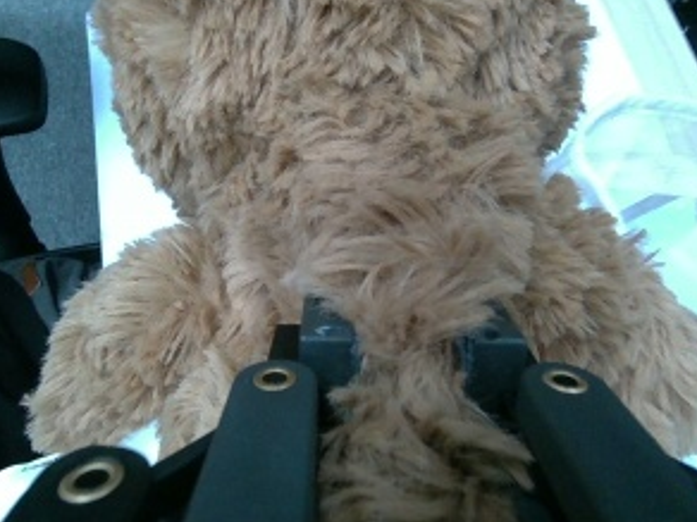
**Question:** Estimate the camera's range to the spot at pixel (25, 325).
a) 88.2 cm
b) 166.1 cm
c) 46.8 cm
**Answer:** c) 46.8 cm

**Question:** Please verify whether the lens is less than 10 cm from the spot at pixel (461, 389).
a) No
b) Yes
**Answer:** b) Yes

**Question:** Report the point-to-point distance between the spot at pixel (25, 325) and the spot at pixel (404, 20).
a) 49.4 cm
b) 22.5 cm
c) 238.4 cm
d) 108.5 cm
**Answer:** a) 49.4 cm

**Question:** The spot at pixel (421, 320) vs the spot at pixel (82, 36), which is nearer the lens?
a) the spot at pixel (421, 320)
b) the spot at pixel (82, 36)
**Answer:** a) the spot at pixel (421, 320)

**Question:** If I'm looking through this camera, how far away is the spot at pixel (404, 20)?
a) 44.0 cm
b) 4.4 cm
c) 9.5 cm
d) 20.4 cm
**Answer:** c) 9.5 cm

